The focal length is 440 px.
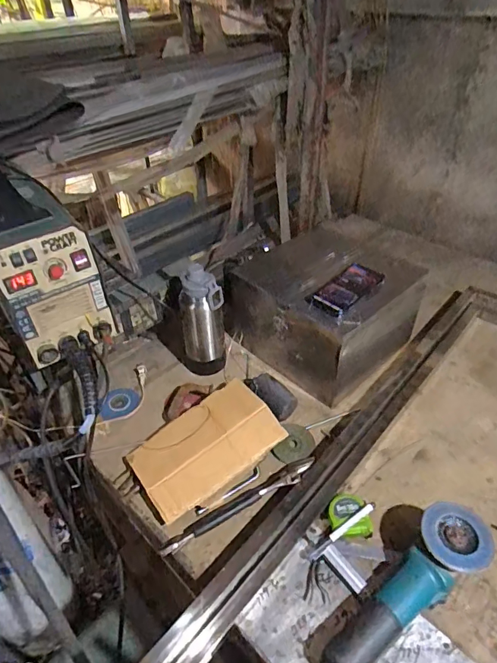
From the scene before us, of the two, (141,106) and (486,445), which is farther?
(141,106)

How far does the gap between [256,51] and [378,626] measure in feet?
5.123

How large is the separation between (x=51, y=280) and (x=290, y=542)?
0.565 metres

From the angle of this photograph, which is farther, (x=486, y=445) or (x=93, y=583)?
(x=93, y=583)

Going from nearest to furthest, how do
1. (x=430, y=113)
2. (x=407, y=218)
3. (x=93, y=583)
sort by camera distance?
(x=93, y=583), (x=430, y=113), (x=407, y=218)

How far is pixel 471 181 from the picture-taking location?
1.834 metres

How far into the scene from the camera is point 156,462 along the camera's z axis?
2.584ft

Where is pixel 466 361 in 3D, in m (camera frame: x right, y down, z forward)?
(0.508, 0.070, 1.018)

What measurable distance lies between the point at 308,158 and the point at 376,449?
4.230 ft

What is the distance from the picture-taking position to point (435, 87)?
1761 millimetres

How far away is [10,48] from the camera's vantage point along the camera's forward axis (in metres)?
1.624

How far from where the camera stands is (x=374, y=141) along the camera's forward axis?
2.025 metres

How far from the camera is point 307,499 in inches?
28.91

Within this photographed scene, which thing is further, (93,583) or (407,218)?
(407,218)

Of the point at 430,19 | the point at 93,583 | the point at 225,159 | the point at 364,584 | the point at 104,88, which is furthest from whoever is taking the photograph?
the point at 225,159

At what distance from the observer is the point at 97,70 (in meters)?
1.166

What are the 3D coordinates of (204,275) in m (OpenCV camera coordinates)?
(-0.087, -0.110, 0.857)

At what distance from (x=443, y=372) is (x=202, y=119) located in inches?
36.39

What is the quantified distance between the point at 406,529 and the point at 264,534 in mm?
238

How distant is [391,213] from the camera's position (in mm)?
2107

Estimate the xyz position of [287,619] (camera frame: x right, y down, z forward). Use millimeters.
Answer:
(56, 415, 630)

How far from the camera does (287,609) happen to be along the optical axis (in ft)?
2.100

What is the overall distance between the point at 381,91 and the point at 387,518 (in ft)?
6.223
